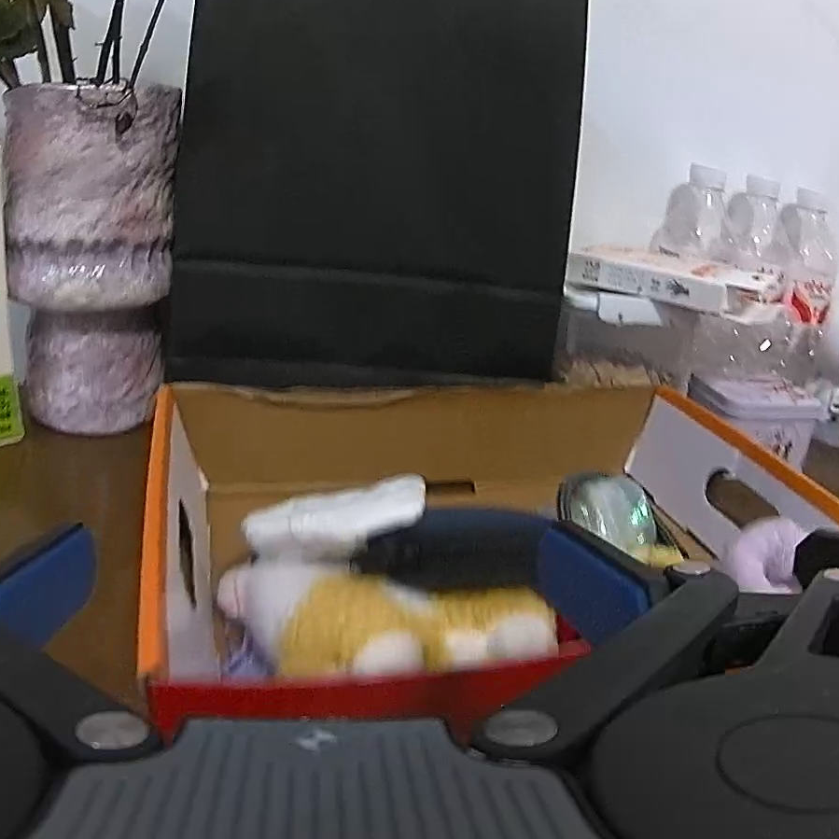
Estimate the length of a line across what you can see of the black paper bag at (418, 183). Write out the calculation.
Actual size ≈ 25.2 cm
Edge pixels: (176, 166), (572, 195)
Size in the image = sqrt((572 - 176)^2 + (195 - 166)^2) = 397 px
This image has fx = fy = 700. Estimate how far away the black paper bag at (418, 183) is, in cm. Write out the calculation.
Depth = focal length * actual size / size in the image = 700 * 25.2 / 397 = 44.4 cm
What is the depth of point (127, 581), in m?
0.321
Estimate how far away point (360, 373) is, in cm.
45.8
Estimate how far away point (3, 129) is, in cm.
48.5
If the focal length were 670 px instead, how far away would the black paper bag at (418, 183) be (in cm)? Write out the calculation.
Depth = focal length * actual size / size in the image = 670 * 25.2 / 397 = 42.5 cm
